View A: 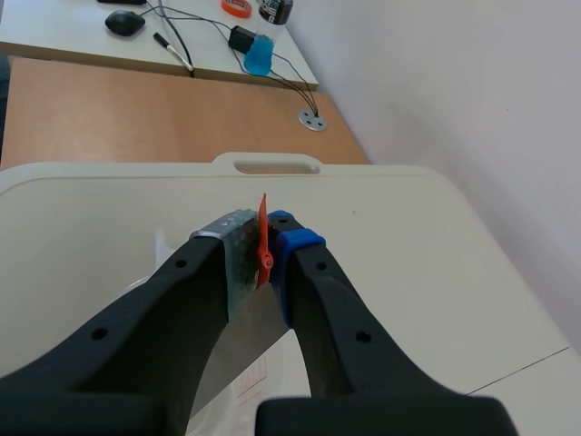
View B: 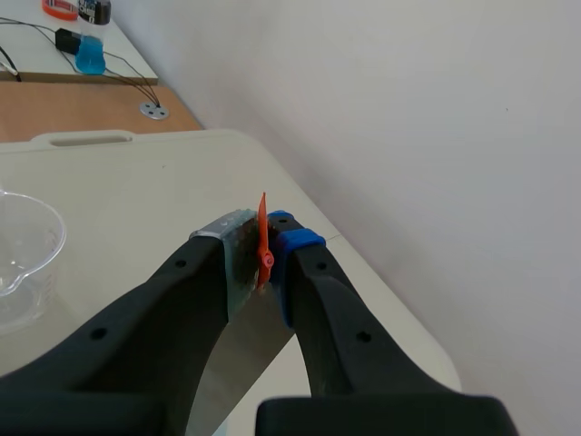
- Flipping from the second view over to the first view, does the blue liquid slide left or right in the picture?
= right
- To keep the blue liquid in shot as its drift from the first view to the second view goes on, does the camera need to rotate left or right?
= left
